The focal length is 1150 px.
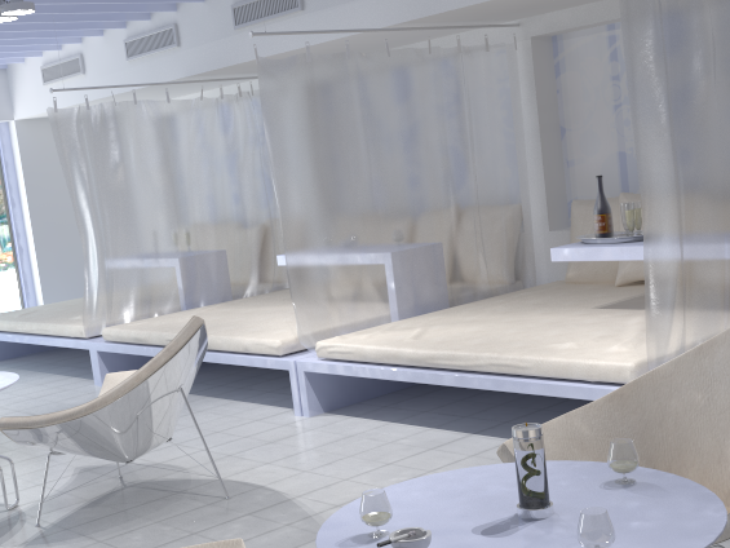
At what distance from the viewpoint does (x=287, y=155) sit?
19.3 ft

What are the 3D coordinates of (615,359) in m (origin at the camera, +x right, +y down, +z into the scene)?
(0.97, 0.34, 4.50)

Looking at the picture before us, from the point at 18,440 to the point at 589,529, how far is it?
3005 millimetres

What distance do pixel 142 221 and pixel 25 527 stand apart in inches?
142

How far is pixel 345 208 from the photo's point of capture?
6.16 meters

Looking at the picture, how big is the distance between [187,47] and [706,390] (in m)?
5.52

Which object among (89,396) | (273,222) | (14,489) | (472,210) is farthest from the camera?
(273,222)

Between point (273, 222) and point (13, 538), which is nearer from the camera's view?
point (13, 538)

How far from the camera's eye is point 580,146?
7.13 meters

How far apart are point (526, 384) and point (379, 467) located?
0.71 meters

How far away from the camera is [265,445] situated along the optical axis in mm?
5434

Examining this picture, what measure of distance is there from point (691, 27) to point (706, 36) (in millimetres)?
65

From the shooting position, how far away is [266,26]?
7308 millimetres

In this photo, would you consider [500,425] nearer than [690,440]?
No

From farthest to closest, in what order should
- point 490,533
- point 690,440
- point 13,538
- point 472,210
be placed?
point 472,210 → point 13,538 → point 690,440 → point 490,533

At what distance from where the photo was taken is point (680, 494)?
238cm

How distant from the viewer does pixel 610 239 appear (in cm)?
545

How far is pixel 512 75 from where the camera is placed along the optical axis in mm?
7054

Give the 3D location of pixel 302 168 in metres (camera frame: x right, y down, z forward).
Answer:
(-0.32, -0.55, 5.97)

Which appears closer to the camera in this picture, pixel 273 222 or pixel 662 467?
pixel 662 467

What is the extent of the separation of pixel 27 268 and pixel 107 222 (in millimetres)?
3042

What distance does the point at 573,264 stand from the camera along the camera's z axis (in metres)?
6.84

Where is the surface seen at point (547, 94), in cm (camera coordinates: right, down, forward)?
(112, -110, 714)
